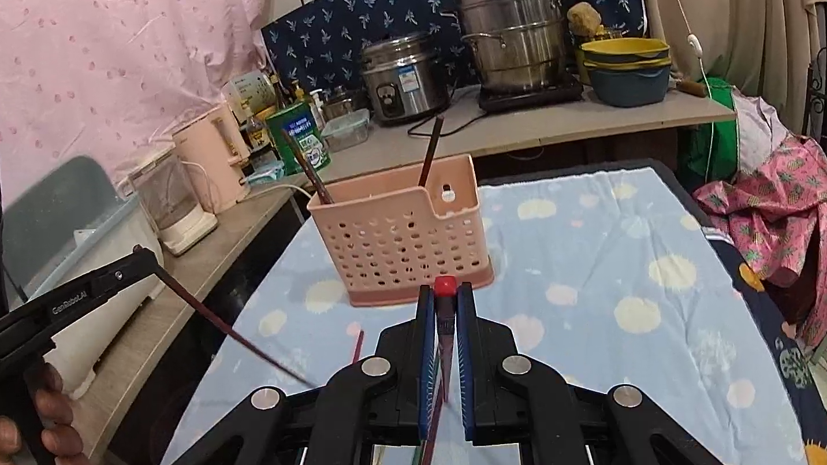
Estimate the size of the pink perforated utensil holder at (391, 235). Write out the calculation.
Real size: about 17.9 cm
Opposite edges: (328, 250), (481, 218)
Apparent size = sqrt((481 - 328)^2 + (250 - 218)^2) = 156 px
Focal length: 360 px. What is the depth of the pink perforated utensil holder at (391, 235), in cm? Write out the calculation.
Depth = focal length * real size / apparent size = 360 * 17.9 / 156 = 41.3 cm
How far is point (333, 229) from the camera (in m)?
0.383
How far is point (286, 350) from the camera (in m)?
0.389
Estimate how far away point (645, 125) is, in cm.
67.1
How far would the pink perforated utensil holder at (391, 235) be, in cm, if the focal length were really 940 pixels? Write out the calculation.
Depth = focal length * real size / apparent size = 940 * 17.9 / 156 = 107.9 cm
